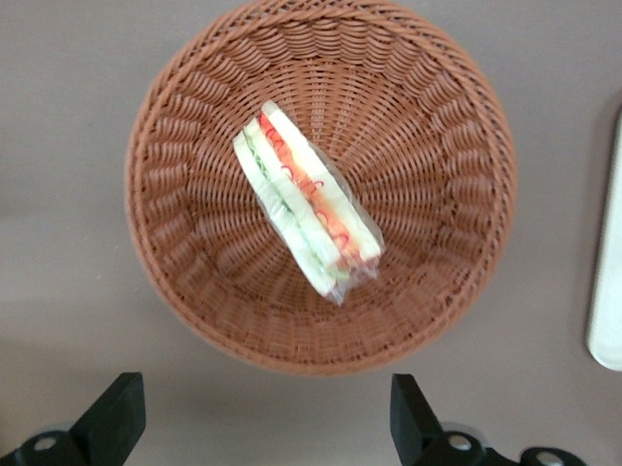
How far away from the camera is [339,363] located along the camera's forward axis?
0.357 m

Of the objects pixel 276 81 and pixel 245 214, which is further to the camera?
pixel 245 214

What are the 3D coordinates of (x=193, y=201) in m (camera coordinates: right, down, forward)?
(-0.101, -0.027, 0.359)

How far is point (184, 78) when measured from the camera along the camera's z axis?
294 millimetres

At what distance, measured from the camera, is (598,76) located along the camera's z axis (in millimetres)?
344

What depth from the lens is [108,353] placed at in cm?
41.7

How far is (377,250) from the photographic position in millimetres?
253

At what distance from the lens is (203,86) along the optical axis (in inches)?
12.19

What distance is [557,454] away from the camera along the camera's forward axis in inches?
3.73

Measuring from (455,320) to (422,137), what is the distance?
150 millimetres

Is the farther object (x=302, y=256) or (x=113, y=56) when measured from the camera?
(x=113, y=56)

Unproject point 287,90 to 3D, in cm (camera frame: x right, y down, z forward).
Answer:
(-1.8, -11.2, 33.3)

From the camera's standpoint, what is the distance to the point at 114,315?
0.405 m

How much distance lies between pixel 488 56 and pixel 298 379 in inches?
13.35

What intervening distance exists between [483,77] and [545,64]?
0.094 m

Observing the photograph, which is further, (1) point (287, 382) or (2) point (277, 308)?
(1) point (287, 382)

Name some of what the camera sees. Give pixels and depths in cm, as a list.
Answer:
- sandwich [303, 202]: 26.7 cm

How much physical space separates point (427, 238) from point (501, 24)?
6.98 inches
